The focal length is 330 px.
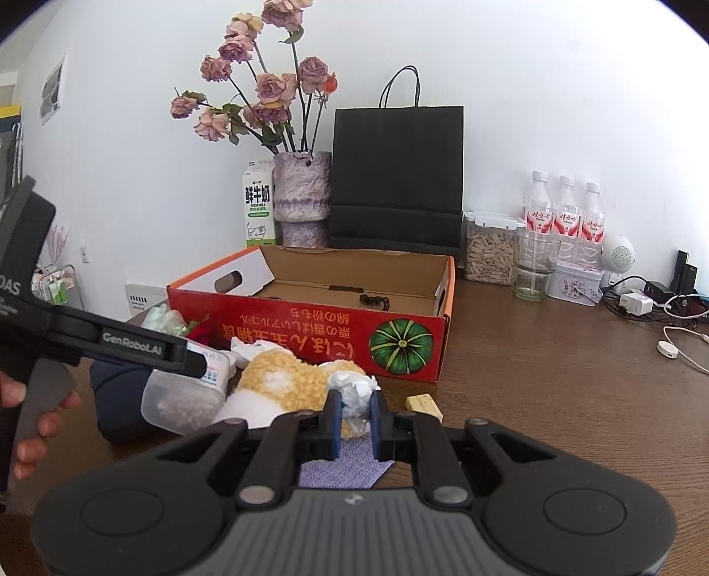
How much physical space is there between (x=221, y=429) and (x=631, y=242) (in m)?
0.806

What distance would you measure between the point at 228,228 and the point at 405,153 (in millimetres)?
545

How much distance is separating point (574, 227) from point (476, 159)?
243 mm

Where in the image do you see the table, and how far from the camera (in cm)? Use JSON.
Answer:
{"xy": [554, 399], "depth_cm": 27.1}

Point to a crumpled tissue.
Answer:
(352, 392)

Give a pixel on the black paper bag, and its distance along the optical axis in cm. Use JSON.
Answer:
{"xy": [397, 173], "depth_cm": 55.6}

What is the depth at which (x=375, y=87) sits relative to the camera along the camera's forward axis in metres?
0.583

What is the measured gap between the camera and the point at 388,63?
0.549m

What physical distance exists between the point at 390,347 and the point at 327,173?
18.44 inches

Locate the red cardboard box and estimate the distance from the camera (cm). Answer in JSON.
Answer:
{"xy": [310, 337], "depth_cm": 32.0}

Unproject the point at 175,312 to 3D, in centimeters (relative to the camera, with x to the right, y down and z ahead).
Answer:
(-20.7, -1.0, 34.0)

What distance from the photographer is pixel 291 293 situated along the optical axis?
1.733 ft

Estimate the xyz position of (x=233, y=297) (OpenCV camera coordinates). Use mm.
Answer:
(-126, -23, 325)

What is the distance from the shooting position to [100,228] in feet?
3.481

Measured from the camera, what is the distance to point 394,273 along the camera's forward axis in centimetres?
50.1

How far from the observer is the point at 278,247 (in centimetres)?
54.1

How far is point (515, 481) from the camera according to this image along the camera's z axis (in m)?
0.056

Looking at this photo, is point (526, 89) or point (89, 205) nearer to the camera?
point (526, 89)

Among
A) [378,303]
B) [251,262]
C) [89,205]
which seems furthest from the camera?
[89,205]

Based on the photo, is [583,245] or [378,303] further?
[583,245]

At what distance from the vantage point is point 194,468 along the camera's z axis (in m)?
0.060
